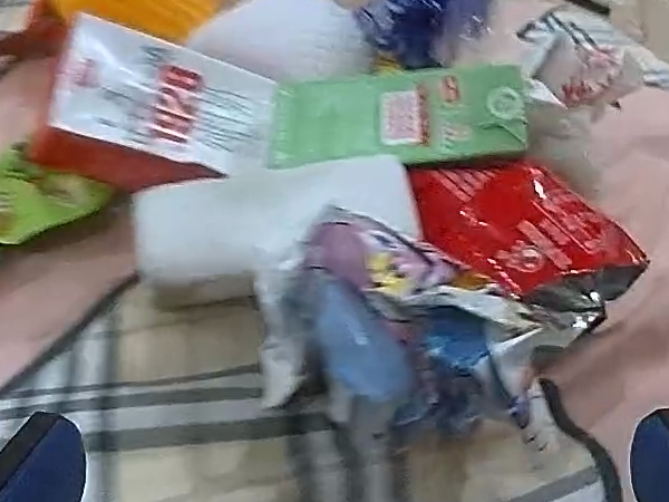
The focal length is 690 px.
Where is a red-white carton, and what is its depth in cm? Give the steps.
Pixel: (161, 100)
Edges: (135, 189), (184, 48)
Size in the image = sqrt((184 - 135)^2 + (189 - 48)^2) = 149 px
Actual size ≈ 5.3 cm
Depth = focal length * actual size / size in the image = 690 * 5.3 / 149 = 24.5 cm
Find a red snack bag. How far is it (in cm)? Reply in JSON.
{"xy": [517, 225], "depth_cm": 19.6}
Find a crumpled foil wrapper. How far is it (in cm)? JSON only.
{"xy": [406, 337], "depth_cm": 15.5}
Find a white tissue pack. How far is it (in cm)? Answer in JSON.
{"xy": [263, 212], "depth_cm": 18.9}
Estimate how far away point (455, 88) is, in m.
0.22
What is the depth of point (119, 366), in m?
0.19
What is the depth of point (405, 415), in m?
0.16
